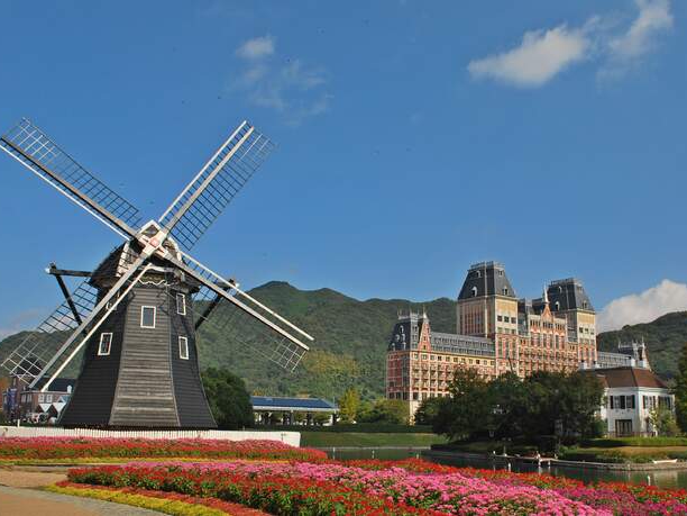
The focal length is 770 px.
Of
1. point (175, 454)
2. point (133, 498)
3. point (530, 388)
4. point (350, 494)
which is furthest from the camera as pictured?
point (530, 388)

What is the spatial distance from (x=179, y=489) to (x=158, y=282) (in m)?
18.1

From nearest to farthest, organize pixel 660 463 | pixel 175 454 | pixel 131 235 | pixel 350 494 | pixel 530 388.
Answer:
pixel 350 494 < pixel 175 454 < pixel 131 235 < pixel 660 463 < pixel 530 388

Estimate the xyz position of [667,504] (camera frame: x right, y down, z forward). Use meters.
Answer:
(6.43, 4.88, 15.08)

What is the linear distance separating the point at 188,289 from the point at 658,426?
5125 cm

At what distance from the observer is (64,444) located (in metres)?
28.5

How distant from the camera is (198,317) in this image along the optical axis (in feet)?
131

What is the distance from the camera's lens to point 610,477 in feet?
159

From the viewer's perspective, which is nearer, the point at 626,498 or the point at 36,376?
the point at 626,498

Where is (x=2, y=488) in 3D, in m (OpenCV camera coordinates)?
(-8.58, 5.80, 19.73)

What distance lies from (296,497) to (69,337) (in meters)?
22.2

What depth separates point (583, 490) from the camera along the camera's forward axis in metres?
17.0

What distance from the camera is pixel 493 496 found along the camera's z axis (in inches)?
576

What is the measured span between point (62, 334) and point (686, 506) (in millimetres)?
28534

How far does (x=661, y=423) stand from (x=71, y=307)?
180ft

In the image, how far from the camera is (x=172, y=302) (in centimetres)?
3495

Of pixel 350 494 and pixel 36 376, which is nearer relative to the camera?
pixel 350 494

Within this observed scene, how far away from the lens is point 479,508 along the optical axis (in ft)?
46.3

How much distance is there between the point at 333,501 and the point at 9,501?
779 cm

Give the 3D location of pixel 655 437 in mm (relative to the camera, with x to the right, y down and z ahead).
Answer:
(25492, 14706, 62237)

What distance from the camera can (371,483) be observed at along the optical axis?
55.9ft

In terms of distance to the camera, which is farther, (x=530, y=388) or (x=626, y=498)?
(x=530, y=388)

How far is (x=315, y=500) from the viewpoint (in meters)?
13.7
